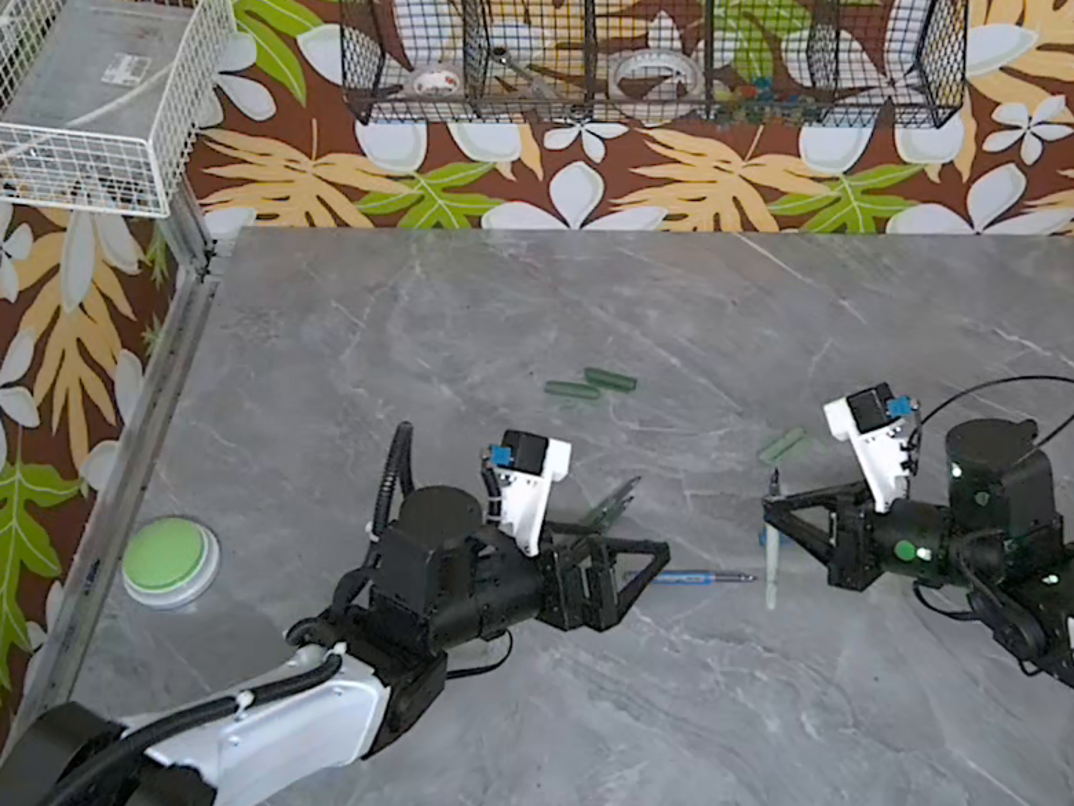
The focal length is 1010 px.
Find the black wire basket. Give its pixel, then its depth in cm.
(479, 18), 98.5 cm
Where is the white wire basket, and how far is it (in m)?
(83, 75), 0.871 m
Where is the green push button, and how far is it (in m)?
(168, 561), 0.957 m
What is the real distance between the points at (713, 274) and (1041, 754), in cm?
61.2
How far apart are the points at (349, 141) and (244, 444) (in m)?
0.359
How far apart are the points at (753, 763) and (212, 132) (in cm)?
87.7
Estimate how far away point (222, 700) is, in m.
0.520
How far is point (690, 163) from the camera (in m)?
1.170
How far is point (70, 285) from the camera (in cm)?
100.6
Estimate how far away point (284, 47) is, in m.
1.057
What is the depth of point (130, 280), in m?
1.132
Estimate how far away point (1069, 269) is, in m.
1.219
